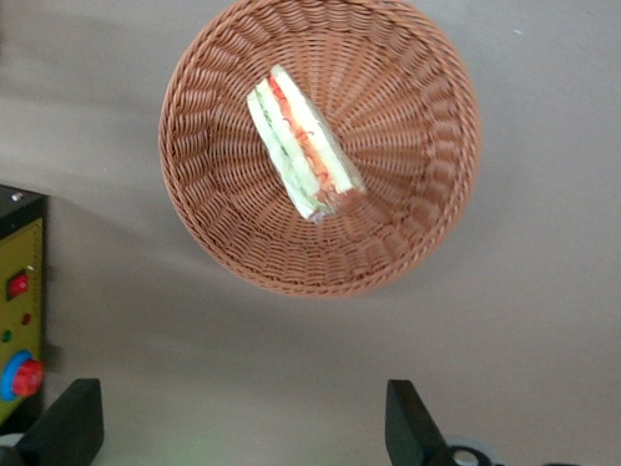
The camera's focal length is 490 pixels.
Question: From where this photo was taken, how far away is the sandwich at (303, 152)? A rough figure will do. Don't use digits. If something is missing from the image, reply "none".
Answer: Forty centimetres

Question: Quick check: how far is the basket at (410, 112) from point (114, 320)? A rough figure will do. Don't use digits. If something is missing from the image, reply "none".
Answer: Forty-two centimetres

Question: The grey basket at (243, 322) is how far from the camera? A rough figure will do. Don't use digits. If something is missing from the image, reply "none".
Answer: none

